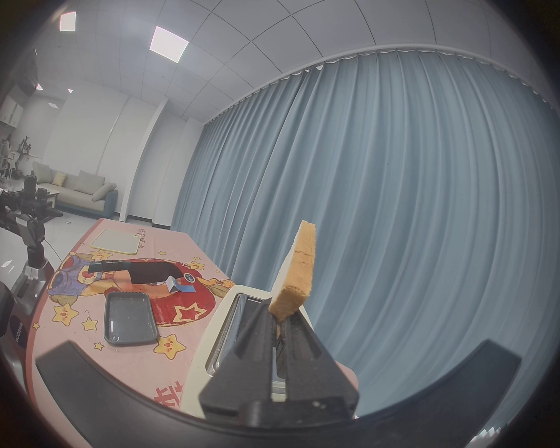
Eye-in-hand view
Q: Please tell me the depth of the spot at pixel (339, 177) as seen from the camera. A rough figure will do.
A: 87 cm
Q: i need the depth for the spot at pixel (231, 151)
A rough figure will do.
A: 186 cm
Q: So is the spot at pixel (416, 240) further from the camera than 38 cm, would you say? (Y/N)
A: Y
Q: Along the viewing direction, how far away is the spot at pixel (291, 208)? A rough figure will do.
A: 110 cm
Q: What depth would a depth sensor at the camera report for the spot at pixel (387, 210)? A rough figure will do.
A: 67 cm
